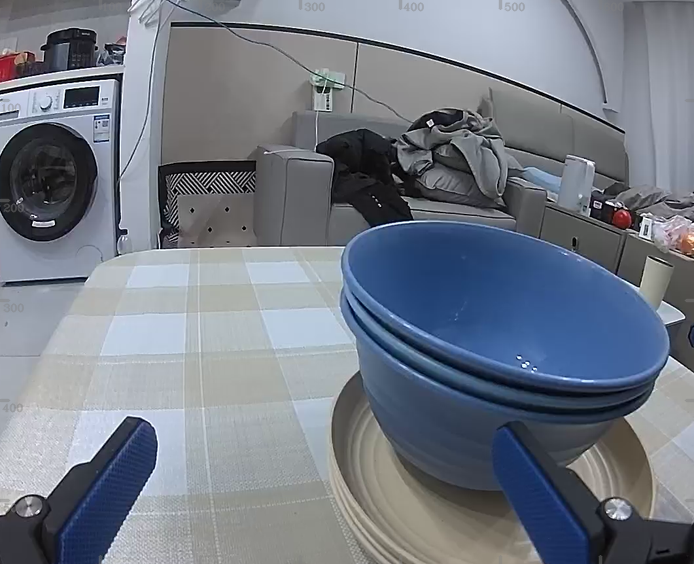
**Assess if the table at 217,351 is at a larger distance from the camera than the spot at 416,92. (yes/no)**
No.

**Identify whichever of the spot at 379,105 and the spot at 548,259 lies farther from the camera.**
The spot at 379,105.

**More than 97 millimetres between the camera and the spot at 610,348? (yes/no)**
Yes.

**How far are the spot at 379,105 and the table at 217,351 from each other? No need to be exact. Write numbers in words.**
Two thousand five hundred two millimetres.

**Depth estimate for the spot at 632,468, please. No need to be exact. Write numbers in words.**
Two hundred sixteen millimetres.

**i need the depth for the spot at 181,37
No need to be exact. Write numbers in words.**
One thousand nine hundred seventy millimetres.

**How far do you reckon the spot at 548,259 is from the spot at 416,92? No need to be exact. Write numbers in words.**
Two thousand six hundred sixty-three millimetres.

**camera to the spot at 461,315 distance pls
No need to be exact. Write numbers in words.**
Two hundred eighty millimetres.

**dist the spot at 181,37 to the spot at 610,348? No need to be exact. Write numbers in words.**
Two thousand six hundred five millimetres.

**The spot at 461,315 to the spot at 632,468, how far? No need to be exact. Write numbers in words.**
One hundred eighty-two millimetres.

